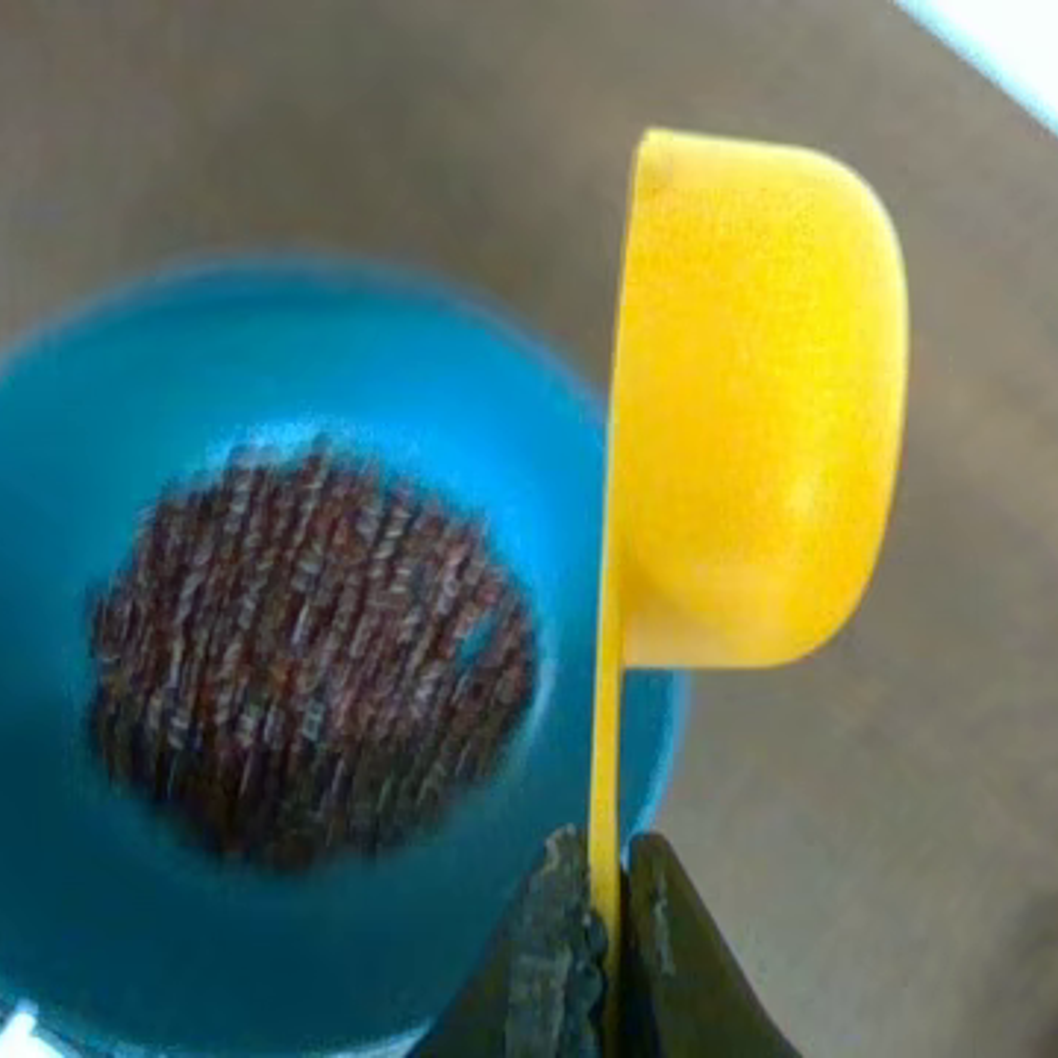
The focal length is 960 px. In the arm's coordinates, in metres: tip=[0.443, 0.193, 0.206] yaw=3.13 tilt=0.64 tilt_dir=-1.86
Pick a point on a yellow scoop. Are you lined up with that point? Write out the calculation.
Yellow scoop: pixel (759, 348)
Spot straight below the gripper: (494, 767)
Error right in the image ≈ 0.012 m
Error up in the image ≈ 0.054 m
Image right, in the arm's axes = (cos(yaw), sin(yaw)) = (cos(3.13), sin(3.13)) = (-1.000, 0.012)
Image up, in the arm's axes = (-sin(yaw), cos(yaw)) = (-0.012, -1.000)
Move = error right * image right + error up * image up = 0.012 * (-1.000, 0.012) + 0.054 * (-0.012, -1.000) = (-0.013, -0.054) m
New position = tip + move = (0.443, 0.193) + (-0.013, -0.054) = (0.430, 0.139) m
Distance to move = sqrt((-0.013)^2 + (-0.054)^2) = 0.056 m
Lined up (within 0.02 m)? 0.056 >= 0.02, so no
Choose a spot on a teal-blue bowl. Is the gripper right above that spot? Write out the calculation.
Teal-blue bowl: pixel (171, 953)
Spot straight below the gripper: (494, 767)
Error right in the image ≈ -0.073 m
Error up in the image ≈ -0.038 m
Image right, in the arm's axes = (cos(yaw), sin(yaw)) = (cos(3.13), sin(3.13)) = (-1.000, 0.012)
Image up, in the arm's axes = (-sin(yaw), cos(yaw)) = (-0.012, -1.000)
Move = error right * image right + error up * image up = -0.073 * (-1.000, 0.012) + (-0.038) * (-0.012, -1.000) = (0.073, 0.037) m
New position = tip + move = (0.443, 0.193) + (0.073, 0.037) = (0.516, 0.230) m
Distance to move = sqrt(0.073^2 + 0.037^2) = 0.082 m
Lined up (within 0.02 m)? 0.082 >= 0.02, so no
